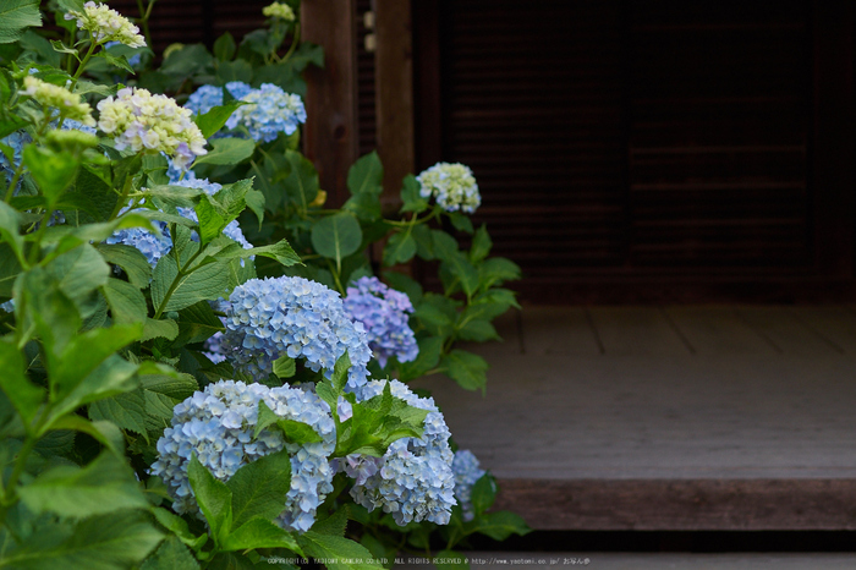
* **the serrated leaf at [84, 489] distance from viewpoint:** 106.0 cm.
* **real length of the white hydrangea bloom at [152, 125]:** 11.8 cm.
